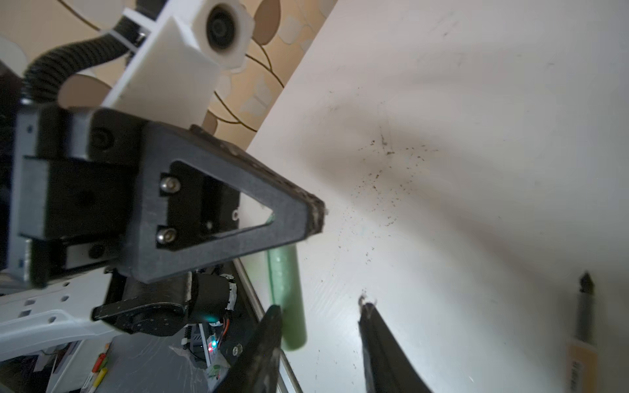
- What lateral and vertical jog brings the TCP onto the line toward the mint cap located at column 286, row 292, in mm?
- Left 15 mm, up 4 mm
